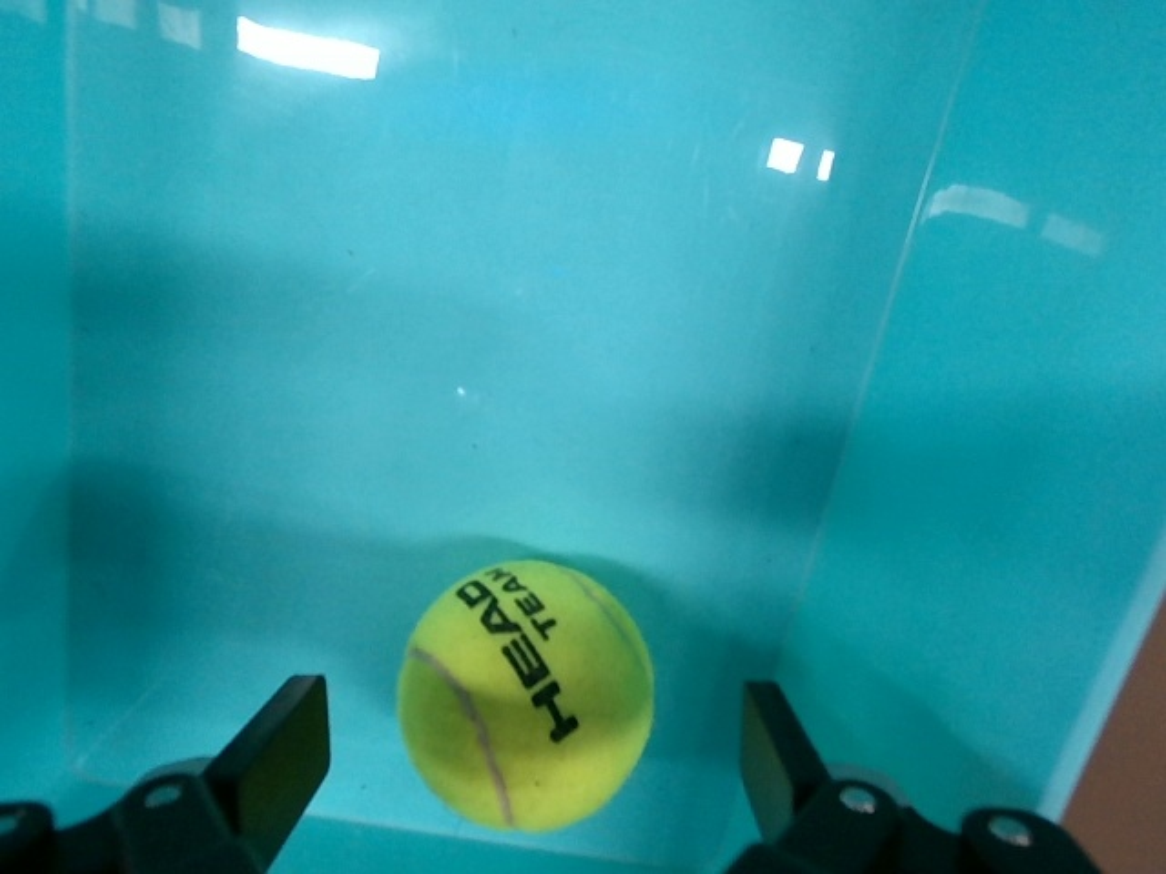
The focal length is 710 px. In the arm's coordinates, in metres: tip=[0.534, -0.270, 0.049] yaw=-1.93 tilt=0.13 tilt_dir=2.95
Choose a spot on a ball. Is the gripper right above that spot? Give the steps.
Ball: pixel (525, 692)
Going straight down, the gripper lands at: (541, 696)
Offset right in the image ≈ -0.002 m
Offset up in the image ≈ 0.007 m
Image right, in the arm's axes = (cos(yaw), sin(yaw)) = (cos(-1.93), sin(-1.93)) = (-0.352, -0.936)
Image up, in the arm's axes = (-sin(yaw), cos(yaw)) = (0.936, -0.352)
Move = offset right × image right + offset up × image up = -0.002 × (-0.352, -0.936) + 0.007 × (0.936, -0.352) = (0.007, -0.001) m
New position = tip + move = (0.534, -0.270) + (0.007, -0.001) = (0.541, -0.271) m
Length of the move = √(0.007² + (-0.001)²) = 0.007 m
Lined up (within 0.02 m)? 0.007 < 0.02, so yes
